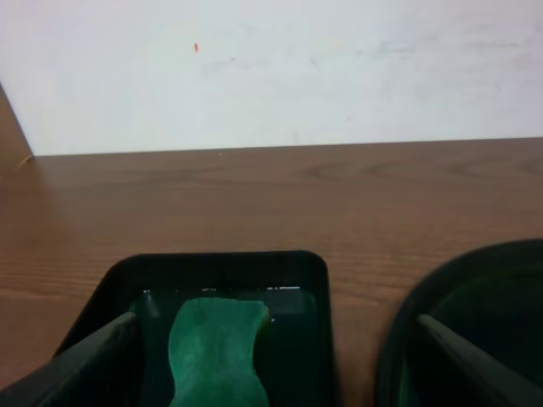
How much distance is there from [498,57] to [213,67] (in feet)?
1.370

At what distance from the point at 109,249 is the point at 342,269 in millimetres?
266

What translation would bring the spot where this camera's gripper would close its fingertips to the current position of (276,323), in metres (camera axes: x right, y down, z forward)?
(0.004, 0.066, 0.210)

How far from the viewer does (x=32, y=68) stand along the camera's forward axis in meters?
0.624

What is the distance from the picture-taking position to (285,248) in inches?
15.62

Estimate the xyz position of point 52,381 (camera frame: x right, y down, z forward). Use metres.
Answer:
(-0.037, 0.030, 0.061)

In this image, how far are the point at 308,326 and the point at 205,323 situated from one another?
0.278 ft

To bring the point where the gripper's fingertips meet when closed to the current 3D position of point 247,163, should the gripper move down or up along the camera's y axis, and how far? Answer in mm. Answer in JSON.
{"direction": "up", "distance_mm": 98}

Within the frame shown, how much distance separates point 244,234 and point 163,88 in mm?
328

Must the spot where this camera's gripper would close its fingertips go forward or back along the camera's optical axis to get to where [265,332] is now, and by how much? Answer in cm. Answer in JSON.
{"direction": "forward", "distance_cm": 20.1}

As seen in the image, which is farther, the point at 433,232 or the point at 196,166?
the point at 196,166

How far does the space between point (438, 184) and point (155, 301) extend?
1.220 feet

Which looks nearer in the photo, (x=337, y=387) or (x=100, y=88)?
(x=337, y=387)

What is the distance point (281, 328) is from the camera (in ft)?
0.988

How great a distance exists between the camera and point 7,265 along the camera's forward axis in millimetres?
419

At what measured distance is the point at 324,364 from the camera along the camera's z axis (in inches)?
10.53

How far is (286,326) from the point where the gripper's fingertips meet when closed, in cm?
21.9

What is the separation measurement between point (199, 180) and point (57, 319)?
0.906 feet

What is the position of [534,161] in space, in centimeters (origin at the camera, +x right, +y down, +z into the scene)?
(37.1, -6.0, 50.8)

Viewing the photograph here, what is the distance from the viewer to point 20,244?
451mm

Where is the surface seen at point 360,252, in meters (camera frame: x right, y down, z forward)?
(0.092, 0.051, 0.379)

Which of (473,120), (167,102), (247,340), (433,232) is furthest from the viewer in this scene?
(167,102)

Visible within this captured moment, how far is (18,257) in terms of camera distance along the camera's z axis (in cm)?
43.0

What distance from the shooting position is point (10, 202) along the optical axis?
0.555 meters

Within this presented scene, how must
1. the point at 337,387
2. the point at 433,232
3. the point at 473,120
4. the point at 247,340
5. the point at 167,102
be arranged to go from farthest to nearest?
the point at 167,102
the point at 473,120
the point at 433,232
the point at 247,340
the point at 337,387

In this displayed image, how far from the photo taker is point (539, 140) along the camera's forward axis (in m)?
0.562

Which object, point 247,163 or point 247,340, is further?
point 247,163
